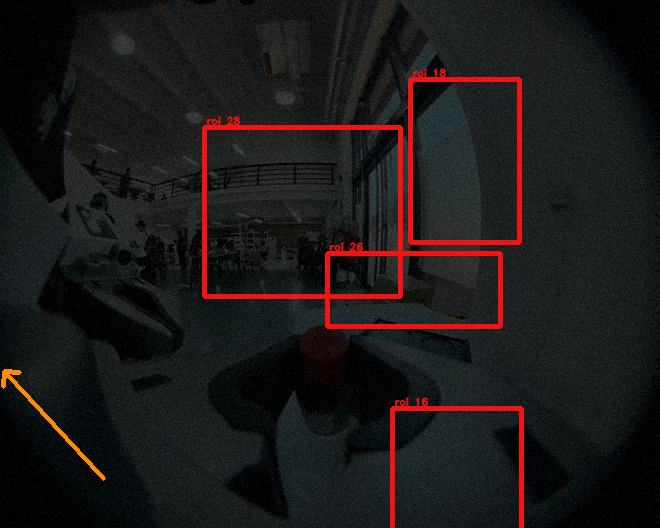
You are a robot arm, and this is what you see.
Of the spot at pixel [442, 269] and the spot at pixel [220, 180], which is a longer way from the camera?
When the spot at pixel [442, 269] and the spot at pixel [220, 180] are compared by camera distance, the farther is the spot at pixel [220, 180].
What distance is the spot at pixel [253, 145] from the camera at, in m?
The distance between the camera and the spot at pixel [253, 145] comes out to 4.21 m.
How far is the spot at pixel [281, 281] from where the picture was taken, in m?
Measured from the camera, the spot at pixel [281, 281] is 3.70 m away.
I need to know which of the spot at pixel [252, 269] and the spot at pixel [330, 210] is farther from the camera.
Comparing the spot at pixel [252, 269] with the spot at pixel [330, 210], the object at greater depth is the spot at pixel [330, 210].
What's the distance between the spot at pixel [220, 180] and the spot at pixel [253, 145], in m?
Measured point to point, the spot at pixel [220, 180] and the spot at pixel [253, 145] are 1.66 m apart.
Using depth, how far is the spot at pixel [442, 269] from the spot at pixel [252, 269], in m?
The distance separating the spot at pixel [442, 269] and the spot at pixel [252, 269] is roughly 4.49 m.
